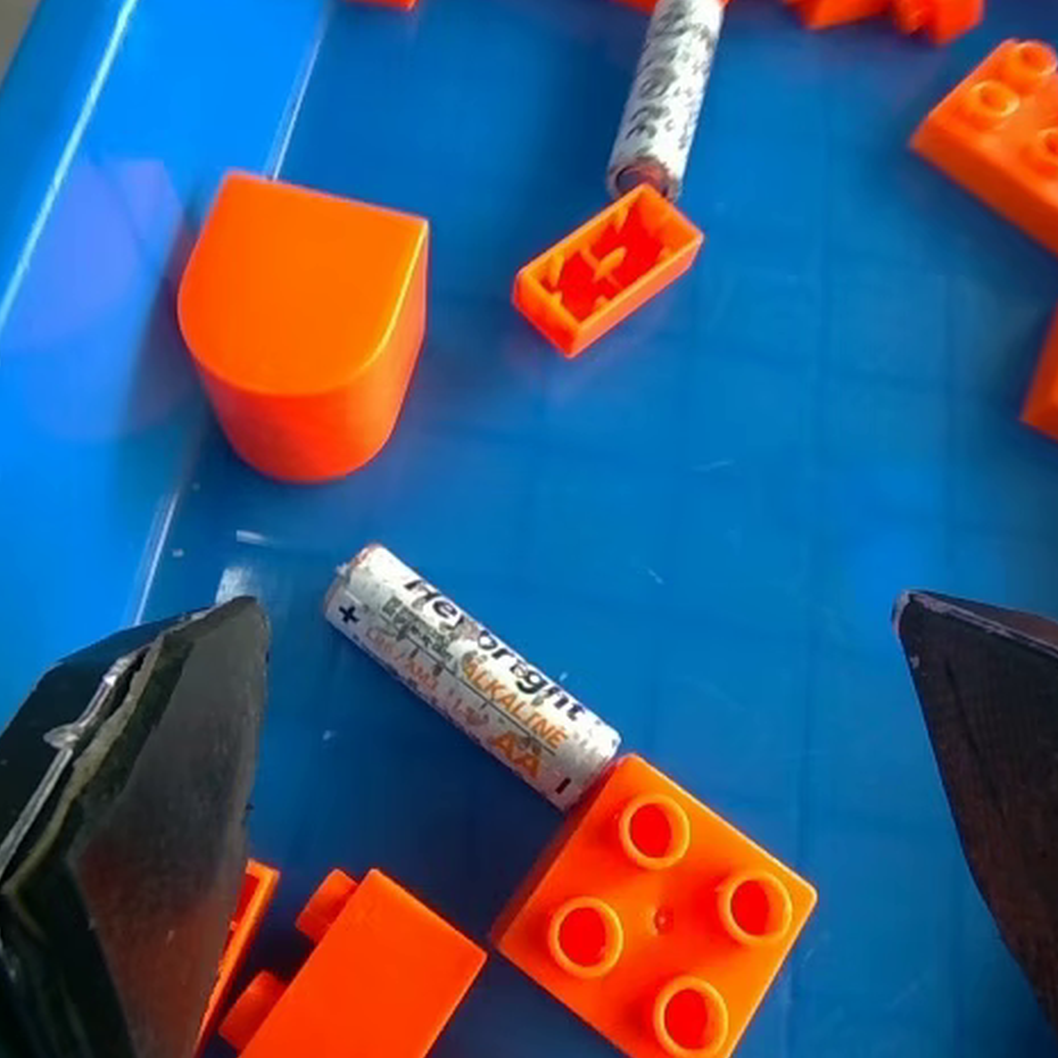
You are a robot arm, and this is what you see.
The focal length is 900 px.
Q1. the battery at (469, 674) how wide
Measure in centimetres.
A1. ~1.3 cm

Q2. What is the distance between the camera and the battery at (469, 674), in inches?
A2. ~4.9 in

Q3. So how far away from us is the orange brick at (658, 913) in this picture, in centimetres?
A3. ~11.1 cm

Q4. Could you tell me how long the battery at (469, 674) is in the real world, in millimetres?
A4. ~46 mm

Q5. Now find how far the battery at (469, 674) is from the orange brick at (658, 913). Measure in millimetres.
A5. ~39 mm

